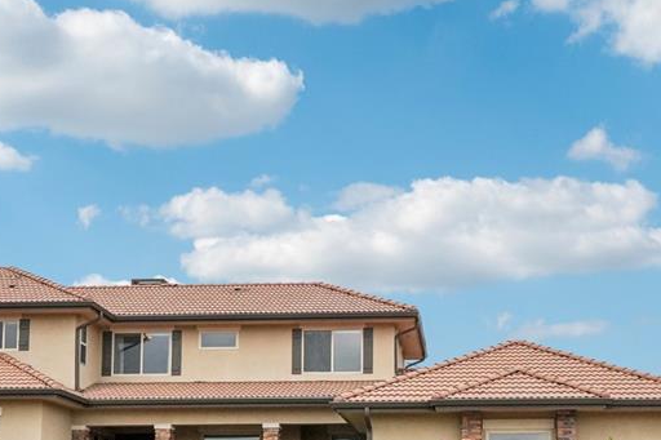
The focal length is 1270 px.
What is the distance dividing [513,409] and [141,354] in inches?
533

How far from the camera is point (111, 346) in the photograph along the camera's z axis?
37979 mm

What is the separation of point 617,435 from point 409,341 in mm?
12891

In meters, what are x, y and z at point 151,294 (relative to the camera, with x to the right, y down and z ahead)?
(-5.56, 2.34, 39.44)

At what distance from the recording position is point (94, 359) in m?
37.3

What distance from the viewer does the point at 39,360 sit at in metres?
35.2

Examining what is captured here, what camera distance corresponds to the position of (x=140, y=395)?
35.0 m

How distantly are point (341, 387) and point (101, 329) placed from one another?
7648 millimetres

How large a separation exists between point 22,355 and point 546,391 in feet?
49.5

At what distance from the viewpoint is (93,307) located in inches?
1389

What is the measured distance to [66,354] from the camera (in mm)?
35353

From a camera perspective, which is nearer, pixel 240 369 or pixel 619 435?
pixel 619 435

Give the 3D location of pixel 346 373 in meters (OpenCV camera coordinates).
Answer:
(0.47, 4.48, 36.78)

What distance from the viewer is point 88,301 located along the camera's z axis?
3509 cm

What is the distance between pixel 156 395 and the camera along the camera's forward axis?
35007 mm

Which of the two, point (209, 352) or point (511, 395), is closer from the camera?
point (511, 395)

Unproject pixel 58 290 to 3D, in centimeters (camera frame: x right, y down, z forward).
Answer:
(-776, 204, 3623)

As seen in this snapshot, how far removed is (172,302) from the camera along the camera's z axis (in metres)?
38.4

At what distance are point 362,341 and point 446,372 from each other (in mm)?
6706

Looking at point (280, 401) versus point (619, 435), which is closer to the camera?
point (619, 435)

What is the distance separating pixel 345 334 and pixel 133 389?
630cm
